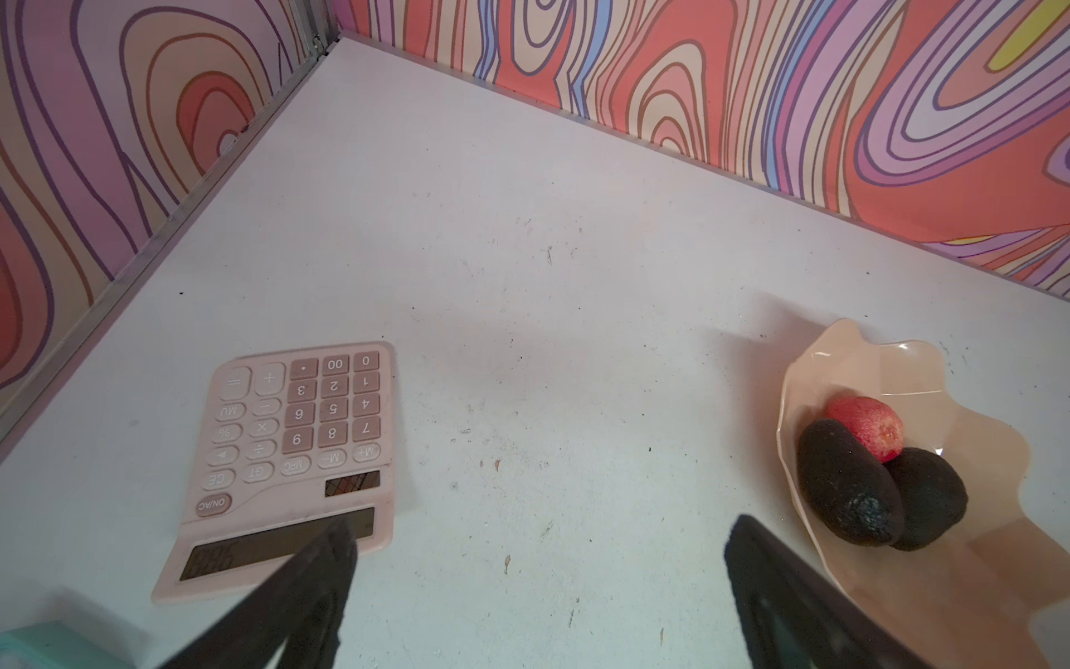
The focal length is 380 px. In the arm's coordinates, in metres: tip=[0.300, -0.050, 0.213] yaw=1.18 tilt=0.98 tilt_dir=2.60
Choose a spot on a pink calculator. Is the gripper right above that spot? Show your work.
Pink calculator: pixel (295, 444)
Where the gripper would land: (470, 545)
Error right in the image ~ -0.122 m
Error up in the image ~ 0.056 m
Image right, in the arm's axes = (cos(yaw), sin(yaw)) = (cos(1.18), sin(1.18)) = (0.381, 0.925)
Image up, in the arm's axes = (-sin(yaw), cos(yaw)) = (-0.925, 0.381)
Move = error right * image right + error up * image up = -0.122 * (0.381, 0.925) + 0.056 * (-0.925, 0.381) = (-0.098, -0.092) m
Target = tip + move = (0.300, -0.050) + (-0.098, -0.092) = (0.202, -0.142) m
Length of the move = sqrt((-0.098)**2 + (-0.092)**2) = 0.134 m
Lined up (within 0.02 m)? 0.134 >= 0.02, so no
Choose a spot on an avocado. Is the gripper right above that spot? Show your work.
Avocado: pixel (845, 481)
Where the gripper would land: (470, 545)
Error right in the image ~ 0.279 m
Error up in the image ~ 0.038 m
Image right, in the arm's axes = (cos(yaw), sin(yaw)) = (cos(1.18), sin(1.18)) = (0.381, 0.925)
Image up, in the arm's axes = (-sin(yaw), cos(yaw)) = (-0.925, 0.381)
Move = error right * image right + error up * image up = 0.279 * (0.381, 0.925) + 0.038 * (-0.925, 0.381) = (0.071, 0.273) m
Target = tip + move = (0.300, -0.050) + (0.071, 0.273) = (0.371, 0.223) m
Length of the move = sqrt(0.071**2 + 0.273**2) = 0.282 m
Lined up (within 0.02 m)? 0.282 >= 0.02, so no
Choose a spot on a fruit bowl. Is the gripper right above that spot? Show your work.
Fruit bowl: pixel (956, 595)
Where the gripper would land: (470, 545)
Error right in the image ~ 0.383 m
Error up in the image ~ -0.036 m
Image right, in the arm's axes = (cos(yaw), sin(yaw)) = (cos(1.18), sin(1.18)) = (0.381, 0.925)
Image up, in the arm's axes = (-sin(yaw), cos(yaw)) = (-0.925, 0.381)
Move = error right * image right + error up * image up = 0.383 * (0.381, 0.925) + (-0.036) * (-0.925, 0.381) = (0.179, 0.341) m
Target = tip + move = (0.300, -0.050) + (0.179, 0.341) = (0.479, 0.291) m
Length of the move = sqrt(0.179**2 + 0.341**2) = 0.385 m
Lined up (within 0.02 m)? 0.385 >= 0.02, so no
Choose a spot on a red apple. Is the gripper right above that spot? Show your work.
Red apple: pixel (867, 416)
Where the gripper would land: (470, 545)
Error right in the image ~ 0.331 m
Error up in the image ~ 0.090 m
Image right, in the arm's axes = (cos(yaw), sin(yaw)) = (cos(1.18), sin(1.18)) = (0.381, 0.925)
Image up, in the arm's axes = (-sin(yaw), cos(yaw)) = (-0.925, 0.381)
Move = error right * image right + error up * image up = 0.331 * (0.381, 0.925) + 0.090 * (-0.925, 0.381) = (0.043, 0.340) m
Target = tip + move = (0.300, -0.050) + (0.043, 0.340) = (0.343, 0.290) m
Length of the move = sqrt(0.043**2 + 0.340**2) = 0.343 m
Lined up (within 0.02 m)? 0.343 >= 0.02, so no
